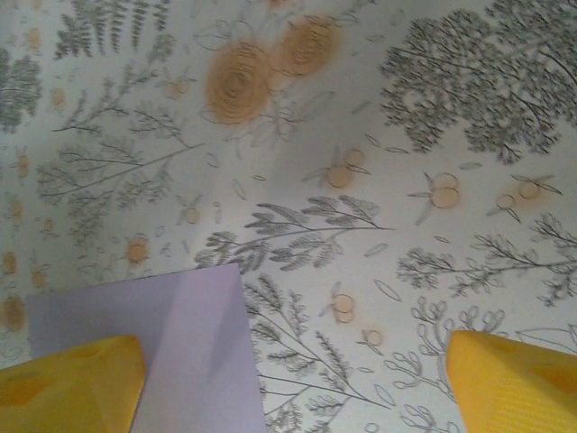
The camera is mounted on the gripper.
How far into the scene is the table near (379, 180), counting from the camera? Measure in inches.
approximately 6.3 in
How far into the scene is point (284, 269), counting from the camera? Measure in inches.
approximately 7.1 in
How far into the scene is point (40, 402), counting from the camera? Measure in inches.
approximately 2.4 in
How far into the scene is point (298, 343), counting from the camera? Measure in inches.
approximately 6.9 in
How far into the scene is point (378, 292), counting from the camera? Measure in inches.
approximately 6.3 in
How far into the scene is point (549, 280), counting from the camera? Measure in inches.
approximately 5.3 in
